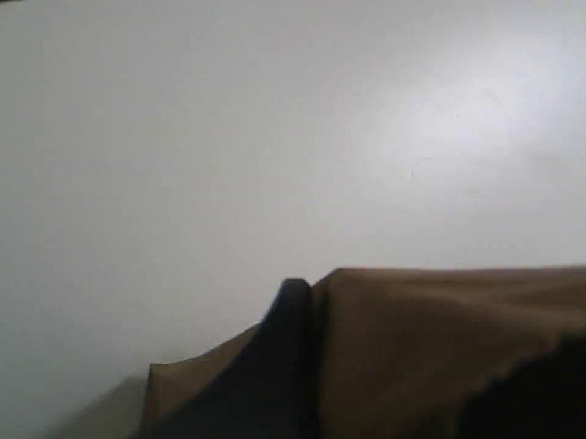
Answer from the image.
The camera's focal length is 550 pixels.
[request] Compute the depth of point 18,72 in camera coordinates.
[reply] 298 millimetres
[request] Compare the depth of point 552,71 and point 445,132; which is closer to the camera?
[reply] Point 445,132
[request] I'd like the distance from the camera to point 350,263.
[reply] 351 millimetres
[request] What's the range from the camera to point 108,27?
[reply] 323 millimetres
